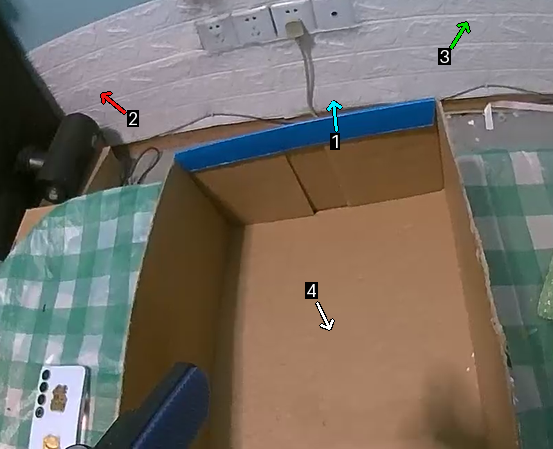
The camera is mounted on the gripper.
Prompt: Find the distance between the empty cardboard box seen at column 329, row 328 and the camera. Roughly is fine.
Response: 337 mm

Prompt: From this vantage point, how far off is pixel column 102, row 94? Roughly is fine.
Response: 1027 mm

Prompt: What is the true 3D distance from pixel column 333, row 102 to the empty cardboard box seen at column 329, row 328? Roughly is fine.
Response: 747 mm

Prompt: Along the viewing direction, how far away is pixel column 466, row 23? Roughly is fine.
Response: 736 mm

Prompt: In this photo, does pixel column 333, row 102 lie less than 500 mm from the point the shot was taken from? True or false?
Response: False

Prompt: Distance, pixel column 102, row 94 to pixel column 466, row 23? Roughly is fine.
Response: 896 mm

